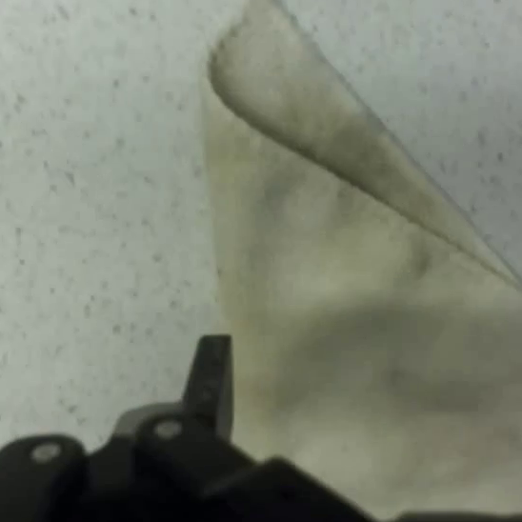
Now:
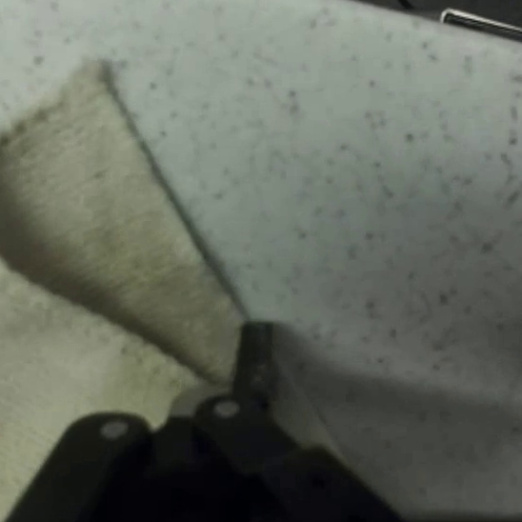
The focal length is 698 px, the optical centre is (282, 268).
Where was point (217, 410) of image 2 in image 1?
on the gripper
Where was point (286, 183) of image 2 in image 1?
[408, 49]
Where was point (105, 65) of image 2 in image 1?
out of view
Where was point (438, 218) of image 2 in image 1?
out of view
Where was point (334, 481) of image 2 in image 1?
on the gripper
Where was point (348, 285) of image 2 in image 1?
[462, 121]
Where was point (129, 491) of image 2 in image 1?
on the gripper
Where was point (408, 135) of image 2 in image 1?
out of view
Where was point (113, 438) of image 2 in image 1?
on the gripper
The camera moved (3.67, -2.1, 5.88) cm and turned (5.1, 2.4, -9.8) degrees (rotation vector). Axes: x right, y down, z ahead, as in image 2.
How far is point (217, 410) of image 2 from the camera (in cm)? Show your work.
Same point in image 1: it moves with the camera, so can't triangulate
Estimated depth: about 12.0 cm
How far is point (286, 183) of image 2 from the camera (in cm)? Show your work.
Same point in image 1: (408, 49)
Lens distortion: small
Without the rotation = (408, 49) rotated by (-5.1, -2.4, 9.8) degrees = (405, 138)
Shift in x = 405 - 286 = 119 px
Pixels from centre = 405 - 282 = 123 px
Depth = (focal length * move right - pixels from centre * move ahead) / shift = (698 * 3.67 - 123 * 5.88) / 119 = (2561.66 - 723.24) / 119 = 1838.42 / 119 = 15.4 cm
